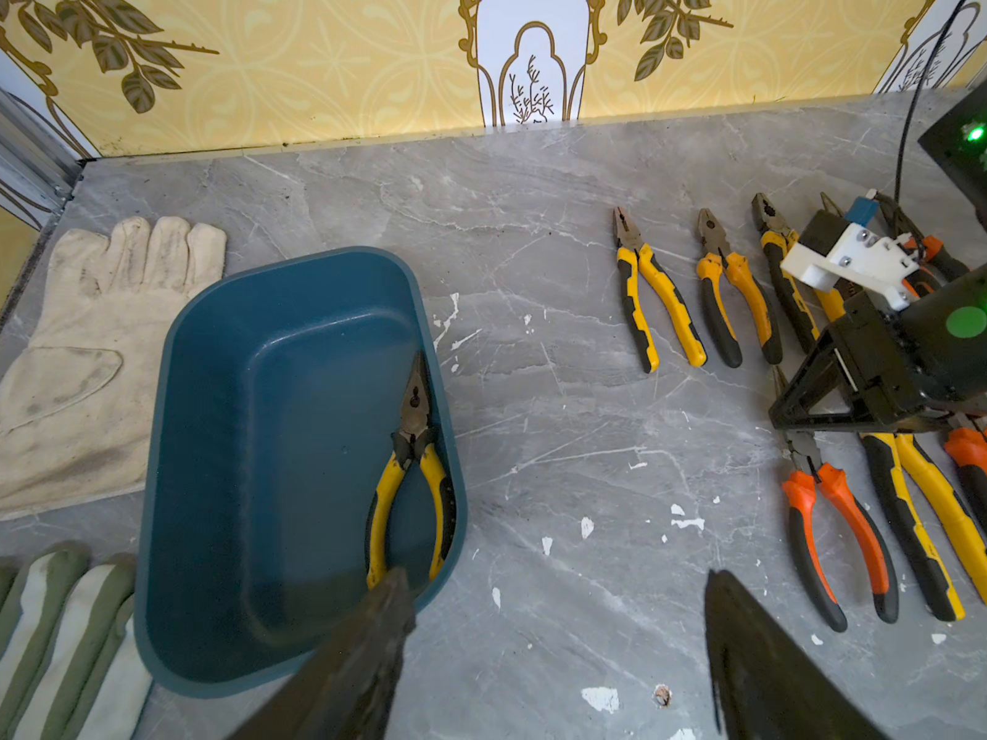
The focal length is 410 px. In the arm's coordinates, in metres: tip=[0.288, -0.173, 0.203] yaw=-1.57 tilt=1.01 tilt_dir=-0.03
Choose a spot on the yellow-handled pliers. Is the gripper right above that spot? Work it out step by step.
Yellow-handled pliers: pixel (414, 438)
Spot straight below the gripper: (535, 610)
Gap right in the picture ~ -0.088 m
Gap up in the picture ~ 0.098 m
Picture right, in the arm's axes = (cos(yaw), sin(yaw)) = (cos(-1.57), sin(-1.57)) = (0.001, -1.000)
Picture up, in the arm's axes = (-sin(yaw), cos(yaw)) = (1.000, 0.001)
Move = gap right * picture right + gap up * picture up = -0.088 * (0.001, -1.000) + 0.098 * (1.000, 0.001) = (0.098, 0.088) m
Target = tip + move = (0.288, -0.173) + (0.098, 0.088) = (0.386, -0.085) m
Distance to move = sqrt(0.098**2 + 0.088**2) = 0.132 m
Lined up (within 0.02 m)? 0.132 >= 0.02, so no
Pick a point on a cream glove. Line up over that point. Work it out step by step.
Cream glove: pixel (69, 420)
Spot straight below the gripper: (535, 610)
Gap right in the picture ~ -0.348 m
Gap up in the picture ~ 0.113 m
Picture right, in the arm's axes = (cos(yaw), sin(yaw)) = (cos(-1.57), sin(-1.57)) = (0.001, -1.000)
Picture up, in the arm's axes = (-sin(yaw), cos(yaw)) = (1.000, 0.001)
Move = gap right * picture right + gap up * picture up = -0.348 * (0.001, -1.000) + 0.113 * (1.000, 0.001) = (0.113, 0.348) m
Target = tip + move = (0.288, -0.173) + (0.113, 0.348) = (0.401, 0.175) m
Distance to move = sqrt(0.113**2 + 0.348**2) = 0.366 m
Lined up before the move (within 0.02 m)? 0.366 >= 0.02, so no
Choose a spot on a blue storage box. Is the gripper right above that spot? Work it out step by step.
Blue storage box: pixel (291, 345)
Spot straight below the gripper: (535, 610)
Gap right in the picture ~ -0.203 m
Gap up in the picture ~ 0.174 m
Picture right, in the arm's axes = (cos(yaw), sin(yaw)) = (cos(-1.57), sin(-1.57)) = (0.001, -1.000)
Picture up, in the arm's axes = (-sin(yaw), cos(yaw)) = (1.000, 0.001)
Move = gap right * picture right + gap up * picture up = -0.203 * (0.001, -1.000) + 0.174 * (1.000, 0.001) = (0.174, 0.203) m
Target = tip + move = (0.288, -0.173) + (0.174, 0.203) = (0.462, 0.030) m
Distance to move = sqrt(0.174**2 + 0.203**2) = 0.267 m
Lined up (within 0.02 m)? 0.267 >= 0.02, so no
